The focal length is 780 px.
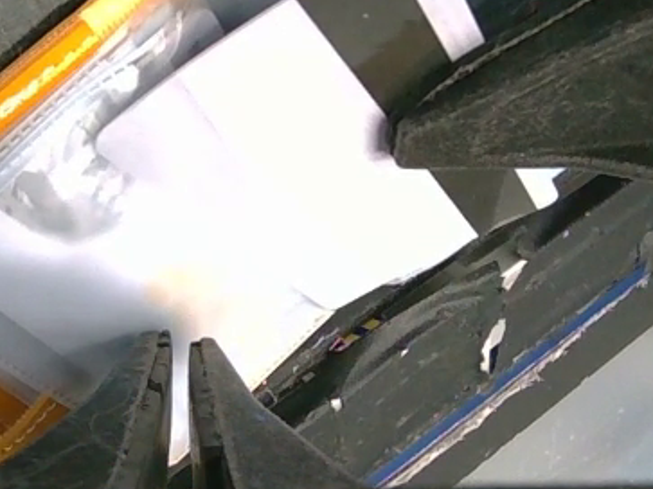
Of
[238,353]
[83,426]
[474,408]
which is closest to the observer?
[83,426]

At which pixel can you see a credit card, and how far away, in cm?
[285, 160], 13.3 cm

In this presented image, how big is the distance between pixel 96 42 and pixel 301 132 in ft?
0.122

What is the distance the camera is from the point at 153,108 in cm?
11.5

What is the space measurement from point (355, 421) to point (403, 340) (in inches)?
1.23

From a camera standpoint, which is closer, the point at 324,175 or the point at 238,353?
the point at 324,175

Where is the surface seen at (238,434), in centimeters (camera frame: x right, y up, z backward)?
(-1.1, -2.3, -9.3)

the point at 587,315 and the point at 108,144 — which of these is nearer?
the point at 108,144

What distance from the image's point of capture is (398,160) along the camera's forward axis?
134 millimetres

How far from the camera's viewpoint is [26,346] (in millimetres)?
126

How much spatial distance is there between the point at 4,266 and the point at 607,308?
272 mm

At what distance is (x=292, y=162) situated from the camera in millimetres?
134

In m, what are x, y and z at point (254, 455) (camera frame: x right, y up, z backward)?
(-0.008, -0.024, -0.087)

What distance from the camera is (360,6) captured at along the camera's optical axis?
113mm

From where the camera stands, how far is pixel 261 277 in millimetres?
152

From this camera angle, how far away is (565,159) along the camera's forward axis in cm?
13.3

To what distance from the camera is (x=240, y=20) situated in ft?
0.383
